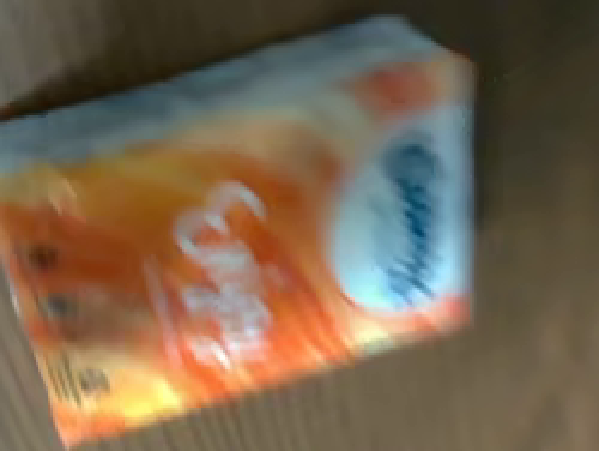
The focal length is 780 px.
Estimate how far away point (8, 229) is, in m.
0.103
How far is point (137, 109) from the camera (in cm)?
11.6
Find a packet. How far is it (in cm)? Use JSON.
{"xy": [226, 212], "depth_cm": 10.7}
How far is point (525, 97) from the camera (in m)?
0.143
